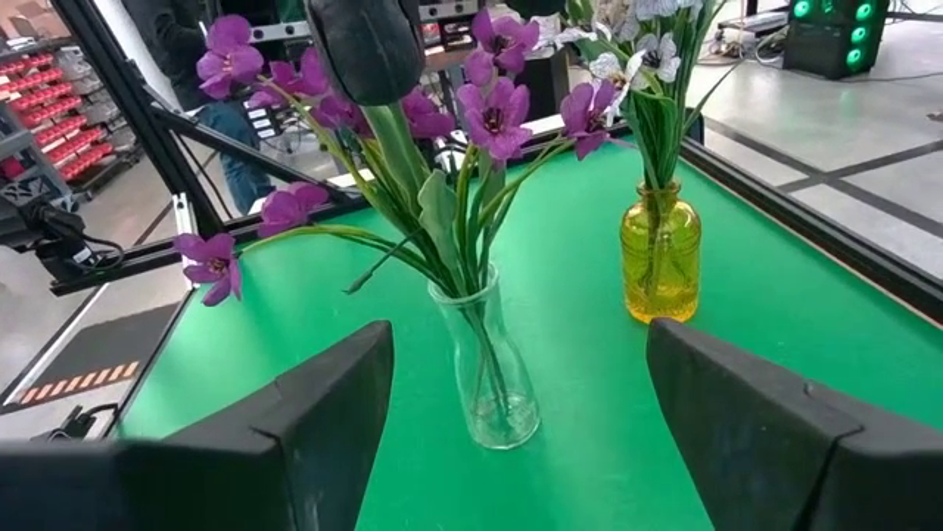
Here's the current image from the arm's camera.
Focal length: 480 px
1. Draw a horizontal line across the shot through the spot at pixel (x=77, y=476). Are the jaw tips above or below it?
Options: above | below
above
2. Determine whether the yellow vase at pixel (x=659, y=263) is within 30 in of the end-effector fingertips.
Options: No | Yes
Yes
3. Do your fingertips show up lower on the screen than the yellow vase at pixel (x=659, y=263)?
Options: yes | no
yes
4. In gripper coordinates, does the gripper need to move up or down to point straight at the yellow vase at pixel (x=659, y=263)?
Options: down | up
down
